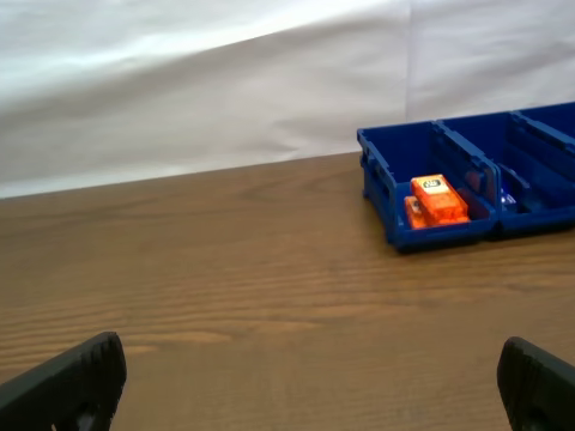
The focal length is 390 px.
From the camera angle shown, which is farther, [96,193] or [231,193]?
[96,193]

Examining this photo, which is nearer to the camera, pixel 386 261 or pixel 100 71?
pixel 386 261

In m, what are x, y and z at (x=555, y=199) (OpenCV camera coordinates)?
(0.285, -0.017, 0.399)

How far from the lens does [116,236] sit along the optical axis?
0.488m

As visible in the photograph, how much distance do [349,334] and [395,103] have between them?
0.391 meters

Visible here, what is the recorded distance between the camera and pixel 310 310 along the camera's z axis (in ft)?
1.114

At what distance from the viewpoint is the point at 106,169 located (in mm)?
617

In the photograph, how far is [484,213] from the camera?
36.4 centimetres

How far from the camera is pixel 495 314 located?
1.009ft

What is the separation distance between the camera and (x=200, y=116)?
579 mm

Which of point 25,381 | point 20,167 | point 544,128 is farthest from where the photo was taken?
point 20,167

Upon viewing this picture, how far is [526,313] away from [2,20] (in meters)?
0.689

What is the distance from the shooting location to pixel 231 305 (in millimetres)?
357

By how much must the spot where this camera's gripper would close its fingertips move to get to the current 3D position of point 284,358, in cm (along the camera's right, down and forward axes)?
(-0.6, 7.5, 20.4)

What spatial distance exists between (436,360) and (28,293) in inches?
15.88

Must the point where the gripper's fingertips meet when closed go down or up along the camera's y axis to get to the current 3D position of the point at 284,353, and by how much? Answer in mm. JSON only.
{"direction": "down", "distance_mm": 72}

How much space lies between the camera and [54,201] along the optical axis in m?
0.600

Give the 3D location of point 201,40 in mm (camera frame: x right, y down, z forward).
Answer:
(-115, -238, 529)

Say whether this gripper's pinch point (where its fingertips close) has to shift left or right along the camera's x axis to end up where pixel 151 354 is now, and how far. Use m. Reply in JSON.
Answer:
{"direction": "left", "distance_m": 0.115}

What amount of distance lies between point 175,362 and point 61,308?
0.504 feet

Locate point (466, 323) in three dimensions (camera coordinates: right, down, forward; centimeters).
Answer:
(14.3, 8.7, 30.3)

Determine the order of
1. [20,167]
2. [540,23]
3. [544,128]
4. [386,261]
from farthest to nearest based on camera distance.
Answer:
1. [20,167]
2. [540,23]
3. [544,128]
4. [386,261]

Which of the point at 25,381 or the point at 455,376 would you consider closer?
the point at 25,381

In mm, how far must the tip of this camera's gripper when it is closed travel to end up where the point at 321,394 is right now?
196

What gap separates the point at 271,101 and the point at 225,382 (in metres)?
0.405

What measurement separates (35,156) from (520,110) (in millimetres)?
688

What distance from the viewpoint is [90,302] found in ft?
1.272
